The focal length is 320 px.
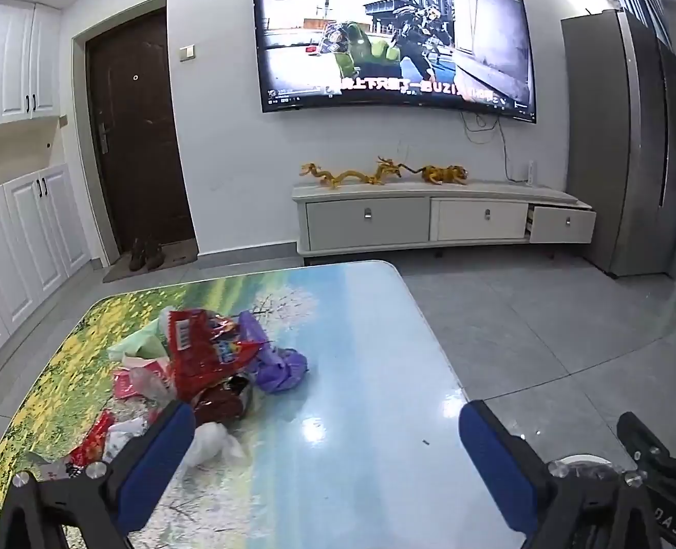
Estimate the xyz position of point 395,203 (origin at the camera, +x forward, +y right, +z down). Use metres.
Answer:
(1.353, 0.251, -0.316)

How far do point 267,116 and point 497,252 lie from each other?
147.9 cm

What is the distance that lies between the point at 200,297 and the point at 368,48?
1.401 meters

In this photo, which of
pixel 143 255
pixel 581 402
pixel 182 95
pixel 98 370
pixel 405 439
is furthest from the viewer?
pixel 143 255

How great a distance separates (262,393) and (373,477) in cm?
13.2

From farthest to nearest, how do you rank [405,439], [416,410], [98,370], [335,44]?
[335,44]
[98,370]
[416,410]
[405,439]

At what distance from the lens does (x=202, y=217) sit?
168.6cm

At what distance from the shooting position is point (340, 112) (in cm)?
143.0

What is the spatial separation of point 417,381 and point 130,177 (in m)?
2.150

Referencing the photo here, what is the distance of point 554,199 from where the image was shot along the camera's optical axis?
1.400m

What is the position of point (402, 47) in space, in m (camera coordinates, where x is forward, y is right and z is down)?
(1.204, 0.313, -1.102)

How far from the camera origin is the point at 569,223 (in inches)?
53.40

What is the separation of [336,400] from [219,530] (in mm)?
154

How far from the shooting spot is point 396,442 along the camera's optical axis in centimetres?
22.4

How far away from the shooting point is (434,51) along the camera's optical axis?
1204 millimetres

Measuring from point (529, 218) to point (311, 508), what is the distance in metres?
1.635

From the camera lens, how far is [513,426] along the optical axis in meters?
0.684

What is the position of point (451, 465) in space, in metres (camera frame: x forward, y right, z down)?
(0.199, 0.089, 0.144)

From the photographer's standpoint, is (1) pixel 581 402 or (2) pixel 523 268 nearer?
(1) pixel 581 402

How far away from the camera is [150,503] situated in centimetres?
5.8

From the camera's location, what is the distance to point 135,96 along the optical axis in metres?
1.440

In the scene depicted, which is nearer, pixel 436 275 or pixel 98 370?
pixel 98 370

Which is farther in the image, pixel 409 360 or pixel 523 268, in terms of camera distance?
pixel 523 268
